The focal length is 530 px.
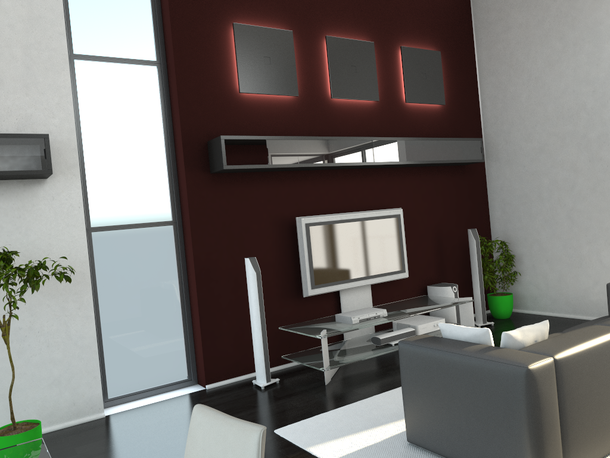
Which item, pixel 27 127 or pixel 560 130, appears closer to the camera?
pixel 27 127

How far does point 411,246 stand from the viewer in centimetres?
635

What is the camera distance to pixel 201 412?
1462 mm

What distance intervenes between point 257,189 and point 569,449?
3479 mm

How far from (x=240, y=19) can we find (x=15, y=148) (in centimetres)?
250

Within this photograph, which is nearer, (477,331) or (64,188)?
(477,331)

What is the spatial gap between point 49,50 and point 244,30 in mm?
1800

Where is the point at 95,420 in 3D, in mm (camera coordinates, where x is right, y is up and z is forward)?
(-1699, -1554, 4288)

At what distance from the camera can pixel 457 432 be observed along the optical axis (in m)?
2.90

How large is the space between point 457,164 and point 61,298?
15.9ft

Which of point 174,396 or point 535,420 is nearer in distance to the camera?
point 535,420

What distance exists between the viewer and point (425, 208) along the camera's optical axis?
6508 millimetres

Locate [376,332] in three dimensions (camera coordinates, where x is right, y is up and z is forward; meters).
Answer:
(0.79, -1.15, 5.89)

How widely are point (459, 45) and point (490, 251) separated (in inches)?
108

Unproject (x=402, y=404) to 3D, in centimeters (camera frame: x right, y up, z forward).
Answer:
(73, -132, 398)

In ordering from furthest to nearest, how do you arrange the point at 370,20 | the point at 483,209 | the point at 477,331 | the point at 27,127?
the point at 483,209 → the point at 370,20 → the point at 27,127 → the point at 477,331

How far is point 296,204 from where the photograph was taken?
5482 millimetres

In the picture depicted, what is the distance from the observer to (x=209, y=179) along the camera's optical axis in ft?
16.3

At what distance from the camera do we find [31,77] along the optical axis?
4177 mm

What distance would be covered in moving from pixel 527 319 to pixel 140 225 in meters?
4.64

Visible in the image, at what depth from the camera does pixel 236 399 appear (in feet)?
14.7

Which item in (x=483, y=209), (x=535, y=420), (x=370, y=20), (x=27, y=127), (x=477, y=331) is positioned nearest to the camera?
(x=535, y=420)

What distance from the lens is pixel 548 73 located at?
6.30m
